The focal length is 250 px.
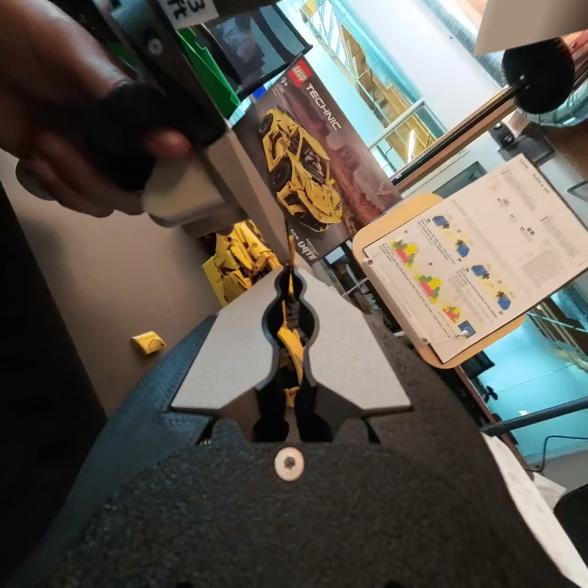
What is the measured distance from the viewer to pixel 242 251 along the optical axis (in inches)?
10.89

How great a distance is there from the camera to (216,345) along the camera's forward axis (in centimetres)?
8.2

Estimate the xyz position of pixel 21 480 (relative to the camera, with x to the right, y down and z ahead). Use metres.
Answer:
(-0.100, 0.068, 0.090)

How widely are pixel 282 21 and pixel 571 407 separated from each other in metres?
1.654

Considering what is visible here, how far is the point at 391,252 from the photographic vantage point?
1.747 feet

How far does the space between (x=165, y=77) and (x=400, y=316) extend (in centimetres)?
50.1

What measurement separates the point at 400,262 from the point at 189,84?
50.5cm

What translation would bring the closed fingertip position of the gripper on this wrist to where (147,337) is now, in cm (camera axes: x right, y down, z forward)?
(-10.4, 4.6, 2.4)

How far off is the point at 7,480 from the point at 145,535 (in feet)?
0.308

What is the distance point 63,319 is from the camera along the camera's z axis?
0.478ft

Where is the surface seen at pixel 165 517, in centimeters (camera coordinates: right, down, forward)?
(-2.2, 3.9, 4.3)

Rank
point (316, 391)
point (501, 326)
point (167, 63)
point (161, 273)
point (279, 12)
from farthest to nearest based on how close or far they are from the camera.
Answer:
point (279, 12), point (501, 326), point (161, 273), point (167, 63), point (316, 391)

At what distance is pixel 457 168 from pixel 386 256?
12.343ft

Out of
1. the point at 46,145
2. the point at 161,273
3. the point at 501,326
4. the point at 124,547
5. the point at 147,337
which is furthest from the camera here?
the point at 501,326

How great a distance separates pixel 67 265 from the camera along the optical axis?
0.165 meters

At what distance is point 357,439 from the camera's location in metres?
0.057

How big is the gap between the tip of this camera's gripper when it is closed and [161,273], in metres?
0.142

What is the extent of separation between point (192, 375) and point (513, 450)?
87.87 inches

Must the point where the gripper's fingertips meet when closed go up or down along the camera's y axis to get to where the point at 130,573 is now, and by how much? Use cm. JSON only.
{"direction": "down", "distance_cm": 5.7}

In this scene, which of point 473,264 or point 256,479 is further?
point 473,264

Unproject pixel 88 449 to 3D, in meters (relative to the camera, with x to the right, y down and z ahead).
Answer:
(-0.092, 0.070, 0.111)

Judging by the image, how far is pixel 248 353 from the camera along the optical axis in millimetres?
79

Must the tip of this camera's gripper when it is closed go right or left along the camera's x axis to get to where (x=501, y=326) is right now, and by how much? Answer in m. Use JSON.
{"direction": "right", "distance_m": 0.418}

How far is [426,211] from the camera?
543mm

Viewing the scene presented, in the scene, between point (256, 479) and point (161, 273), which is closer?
point (256, 479)

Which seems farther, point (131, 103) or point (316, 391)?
point (131, 103)

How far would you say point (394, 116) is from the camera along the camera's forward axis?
12.437 feet
